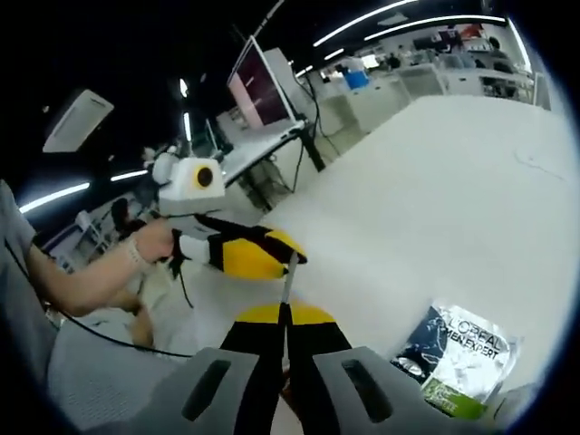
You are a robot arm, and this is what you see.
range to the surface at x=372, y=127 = 228 cm
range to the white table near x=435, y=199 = 21 cm
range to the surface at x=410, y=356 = 10 cm
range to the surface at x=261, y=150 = 39 cm
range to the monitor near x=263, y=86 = 39 cm
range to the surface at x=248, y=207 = 177 cm
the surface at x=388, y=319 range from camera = 14 cm
